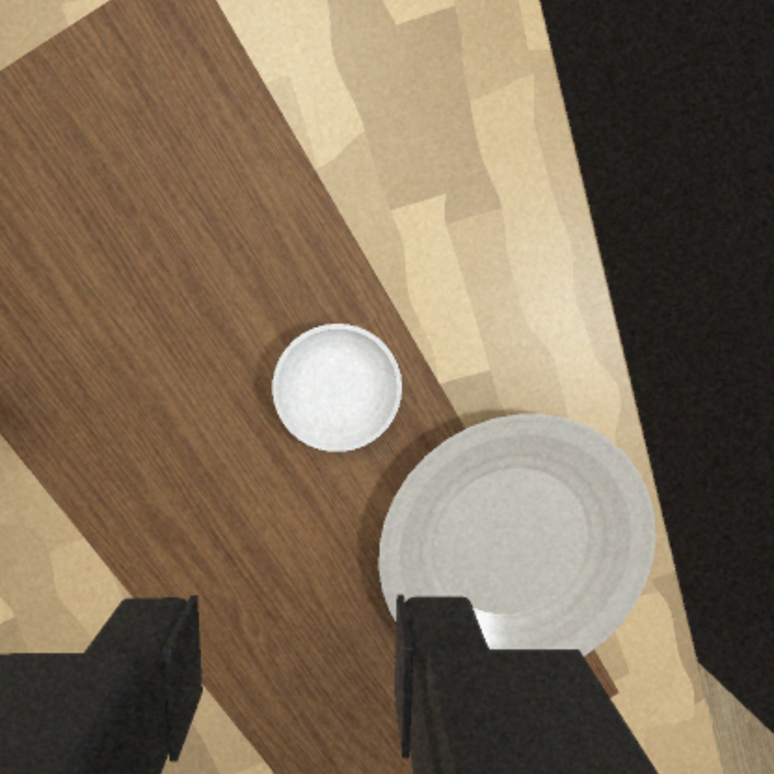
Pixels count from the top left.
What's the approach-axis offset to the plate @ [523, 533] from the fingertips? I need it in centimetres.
27.3 cm

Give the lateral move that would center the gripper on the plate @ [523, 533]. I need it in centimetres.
Right 13.1 cm

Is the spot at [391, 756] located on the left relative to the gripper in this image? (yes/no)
No

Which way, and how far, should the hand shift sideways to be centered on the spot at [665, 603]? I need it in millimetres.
Right 245 mm

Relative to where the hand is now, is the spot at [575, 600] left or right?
Right

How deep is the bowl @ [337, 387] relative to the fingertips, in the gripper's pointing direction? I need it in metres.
0.265 m

